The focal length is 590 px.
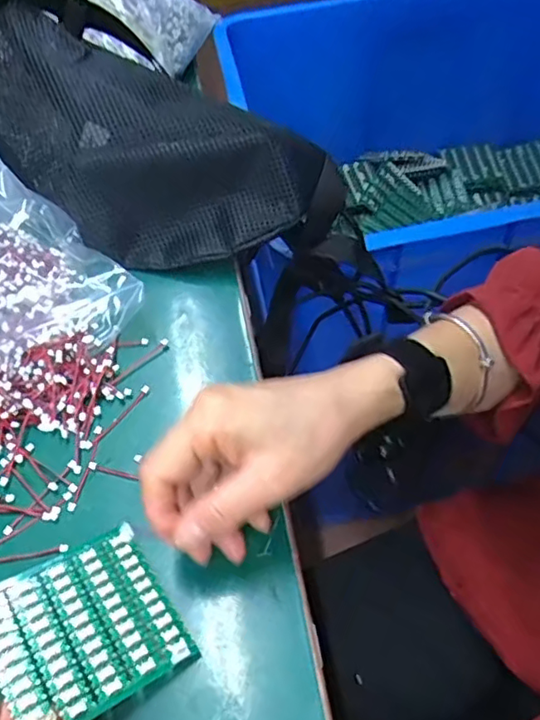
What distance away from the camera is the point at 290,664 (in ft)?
0.963

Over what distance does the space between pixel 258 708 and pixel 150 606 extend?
0.239 ft

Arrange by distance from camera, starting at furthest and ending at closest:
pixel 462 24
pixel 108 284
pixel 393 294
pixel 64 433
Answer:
pixel 462 24 → pixel 393 294 → pixel 108 284 → pixel 64 433

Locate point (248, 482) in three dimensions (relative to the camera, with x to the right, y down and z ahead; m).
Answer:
(-0.010, 0.057, 0.272)

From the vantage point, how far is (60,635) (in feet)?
0.922

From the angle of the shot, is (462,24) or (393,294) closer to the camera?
(393,294)

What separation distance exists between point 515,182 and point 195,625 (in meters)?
0.914

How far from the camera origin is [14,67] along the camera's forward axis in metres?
0.450

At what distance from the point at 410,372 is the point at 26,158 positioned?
35.2 cm

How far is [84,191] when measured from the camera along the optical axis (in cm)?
45.1

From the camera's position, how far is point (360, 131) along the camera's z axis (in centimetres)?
121.5

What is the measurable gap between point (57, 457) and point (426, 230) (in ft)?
1.214

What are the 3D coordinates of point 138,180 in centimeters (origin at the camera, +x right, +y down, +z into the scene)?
(-10.0, -13.6, 44.5)

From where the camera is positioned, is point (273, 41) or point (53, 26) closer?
point (53, 26)

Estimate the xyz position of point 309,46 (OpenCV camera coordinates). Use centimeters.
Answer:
(5.8, -47.7, 92.1)

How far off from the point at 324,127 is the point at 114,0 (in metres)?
0.695

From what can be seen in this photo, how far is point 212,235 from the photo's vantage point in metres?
0.442

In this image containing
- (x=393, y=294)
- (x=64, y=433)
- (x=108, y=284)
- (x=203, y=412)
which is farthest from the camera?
(x=393, y=294)

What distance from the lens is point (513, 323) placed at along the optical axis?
35.3 cm

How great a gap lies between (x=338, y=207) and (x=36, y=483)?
292 millimetres

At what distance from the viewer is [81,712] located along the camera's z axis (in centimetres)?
26.0

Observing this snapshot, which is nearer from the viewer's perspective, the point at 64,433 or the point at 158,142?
the point at 64,433

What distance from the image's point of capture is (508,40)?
0.934 meters
